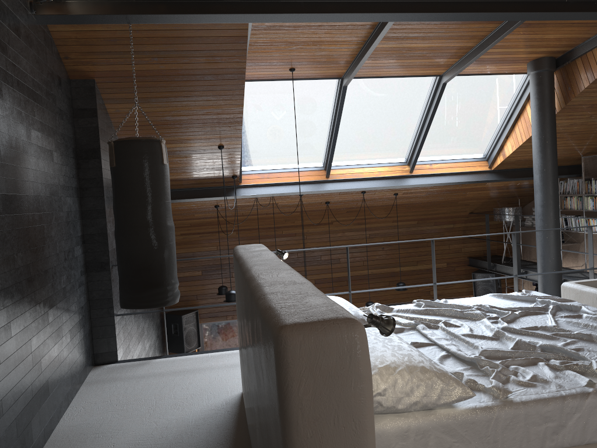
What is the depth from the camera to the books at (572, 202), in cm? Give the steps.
Opposite edges: (561, 203), (582, 203)
True span across the line of sight ≈ 33.4 cm
Apparent span = 582 − 561 = 21 px
Focal length ≈ 520 px
Depth = focal length × true span / apparent span = 520 × 33.4 / 21 = 827.0 cm
